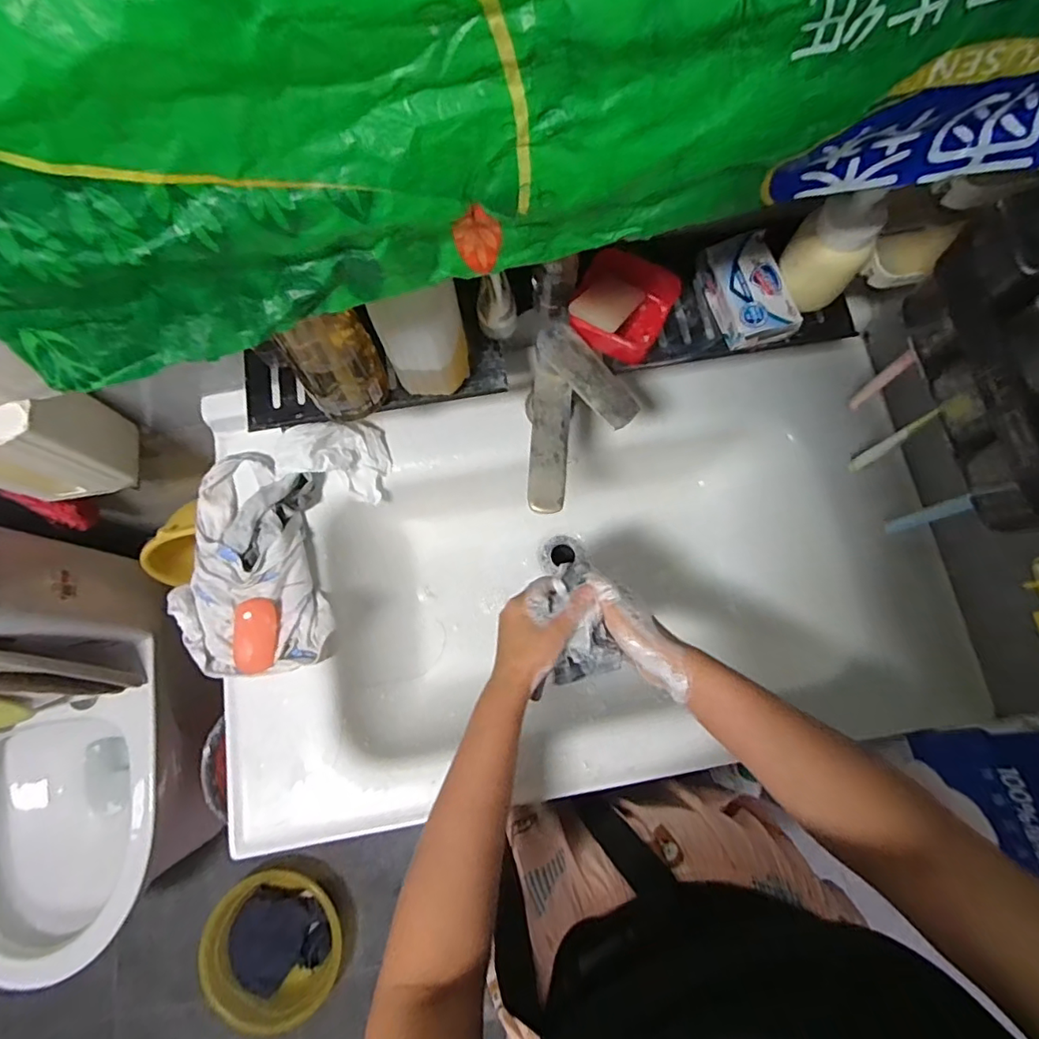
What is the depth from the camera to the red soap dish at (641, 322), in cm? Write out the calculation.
Edge pixels: (646, 259), (598, 352)
True size parallel to the image plane ≈ 9.9 cm
Size in pixels = √((646 - 598)² + (352 - 259)²) = 105 px
Focal length ≈ 550 px
Depth = focal length × true size / size in pixels = 550 × 9.9 / 105 = 51.9 cm
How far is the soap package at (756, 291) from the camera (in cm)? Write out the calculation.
Edge pixels: (722, 241), (769, 343)
True size parallel to the image plane ≈ 10.6 cm
Size in pixels = √((769 - 722)² + (343 - 241)²) = 112 px
Depth = focal length × true size / size in pixels = 550 × 10.6 / 112 = 52.1 cm
